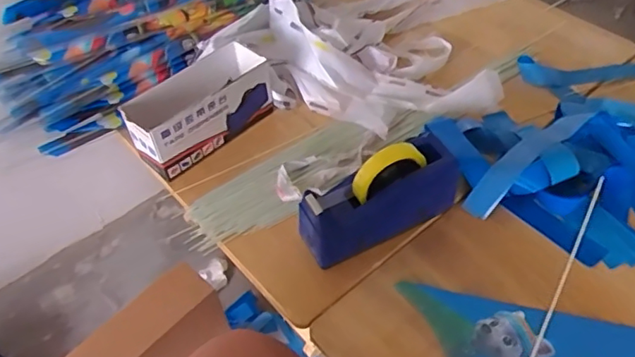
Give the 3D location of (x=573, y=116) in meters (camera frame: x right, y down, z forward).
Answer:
(0.373, -0.090, 0.812)

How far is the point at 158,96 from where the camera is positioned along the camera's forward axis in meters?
0.805

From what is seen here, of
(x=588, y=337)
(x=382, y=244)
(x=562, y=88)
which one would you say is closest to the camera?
(x=588, y=337)

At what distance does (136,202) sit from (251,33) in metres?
0.626

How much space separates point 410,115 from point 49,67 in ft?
1.882

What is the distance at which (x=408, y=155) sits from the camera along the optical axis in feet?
2.215

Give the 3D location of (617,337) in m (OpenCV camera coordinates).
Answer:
(0.339, 0.180, 0.631)

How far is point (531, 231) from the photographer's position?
738 millimetres

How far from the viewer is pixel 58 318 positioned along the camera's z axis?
1.250 metres

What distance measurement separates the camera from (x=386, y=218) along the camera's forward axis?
690 mm

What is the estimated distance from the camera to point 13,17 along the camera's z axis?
0.934 metres

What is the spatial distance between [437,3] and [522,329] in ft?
2.104

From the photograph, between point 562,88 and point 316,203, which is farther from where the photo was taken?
point 562,88

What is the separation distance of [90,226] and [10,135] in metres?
0.541

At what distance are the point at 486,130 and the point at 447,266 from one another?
0.699 ft

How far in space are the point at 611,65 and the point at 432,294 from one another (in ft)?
1.824

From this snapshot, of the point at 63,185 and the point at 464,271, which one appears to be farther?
the point at 63,185

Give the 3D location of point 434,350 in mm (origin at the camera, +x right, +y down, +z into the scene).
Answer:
(133, 195, 635)

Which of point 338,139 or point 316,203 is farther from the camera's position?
point 338,139

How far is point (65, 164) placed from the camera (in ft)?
2.895

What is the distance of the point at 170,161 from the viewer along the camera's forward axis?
79.3cm

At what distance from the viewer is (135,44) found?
92.5 cm

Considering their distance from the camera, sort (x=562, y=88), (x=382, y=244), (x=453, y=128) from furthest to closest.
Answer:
(x=562, y=88), (x=453, y=128), (x=382, y=244)
